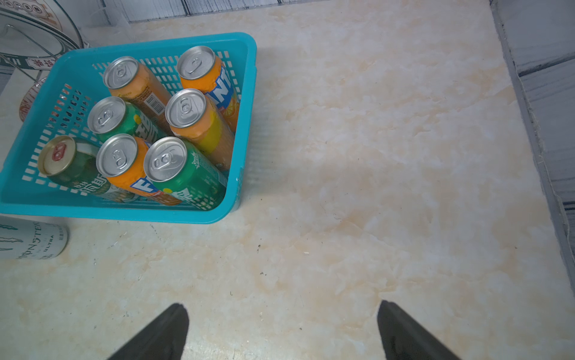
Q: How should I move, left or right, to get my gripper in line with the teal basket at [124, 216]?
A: left
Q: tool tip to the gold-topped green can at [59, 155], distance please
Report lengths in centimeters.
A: 34.8 cm
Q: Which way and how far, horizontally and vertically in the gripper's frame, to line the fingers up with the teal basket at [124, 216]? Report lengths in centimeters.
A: 18.7 cm left, 4.2 cm down
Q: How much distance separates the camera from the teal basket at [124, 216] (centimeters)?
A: 23.4 cm
